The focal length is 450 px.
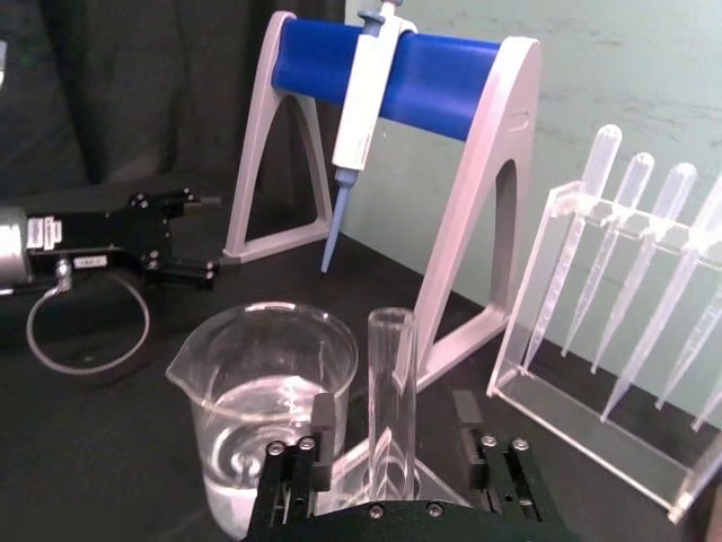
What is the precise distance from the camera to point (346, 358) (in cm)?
25.8

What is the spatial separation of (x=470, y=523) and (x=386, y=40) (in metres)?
0.339

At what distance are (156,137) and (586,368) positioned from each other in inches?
29.01

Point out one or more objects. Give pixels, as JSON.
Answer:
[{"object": "test tube", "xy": [392, 395]}]

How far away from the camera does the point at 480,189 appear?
12.49 inches

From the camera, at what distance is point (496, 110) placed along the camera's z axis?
0.299 meters

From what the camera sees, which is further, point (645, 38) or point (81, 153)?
point (81, 153)

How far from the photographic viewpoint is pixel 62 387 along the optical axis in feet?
1.184

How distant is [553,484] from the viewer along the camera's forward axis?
0.315 m

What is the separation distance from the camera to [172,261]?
352mm

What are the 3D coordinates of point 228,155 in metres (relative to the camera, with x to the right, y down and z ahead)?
(-0.254, -0.225, 0.857)

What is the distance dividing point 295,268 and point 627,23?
0.532 metres

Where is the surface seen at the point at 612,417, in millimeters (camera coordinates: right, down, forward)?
(214, 124, 374)

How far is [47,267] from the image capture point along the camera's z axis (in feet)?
1.069

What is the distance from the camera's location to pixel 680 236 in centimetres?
26.4

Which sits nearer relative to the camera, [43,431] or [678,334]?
[43,431]

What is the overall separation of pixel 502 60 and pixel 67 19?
24.84 inches

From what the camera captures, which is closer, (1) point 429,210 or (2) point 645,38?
(2) point 645,38
